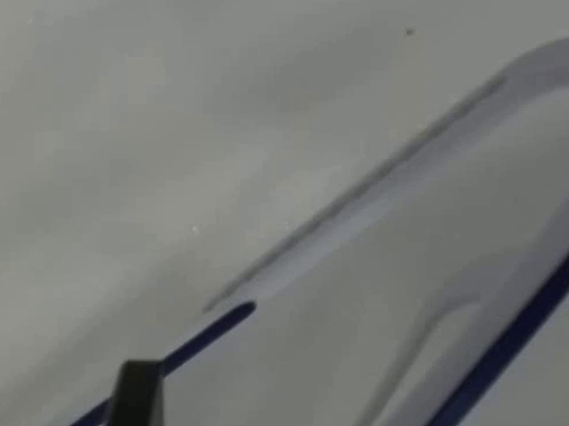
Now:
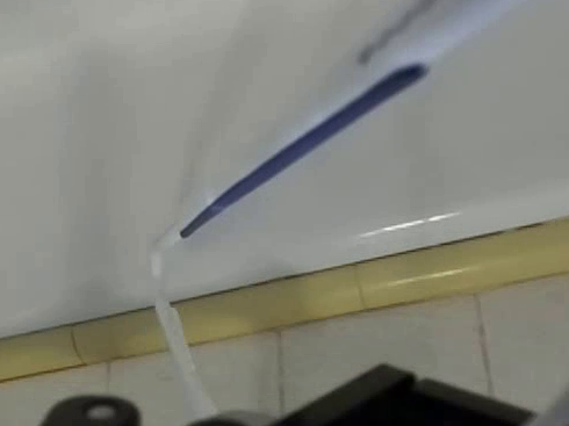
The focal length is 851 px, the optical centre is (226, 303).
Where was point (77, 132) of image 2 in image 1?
hidden
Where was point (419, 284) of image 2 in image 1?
out of view
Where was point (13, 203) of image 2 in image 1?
out of view
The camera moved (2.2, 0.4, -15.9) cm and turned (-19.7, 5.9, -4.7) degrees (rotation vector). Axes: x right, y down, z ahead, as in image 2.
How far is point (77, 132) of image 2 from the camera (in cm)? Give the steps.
Match in image 1: hidden, so can't triangulate
Depth ~ 53.2 cm
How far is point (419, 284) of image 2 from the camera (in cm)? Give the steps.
Match in image 1: out of view, so can't triangulate
Depth ~ 45.0 cm
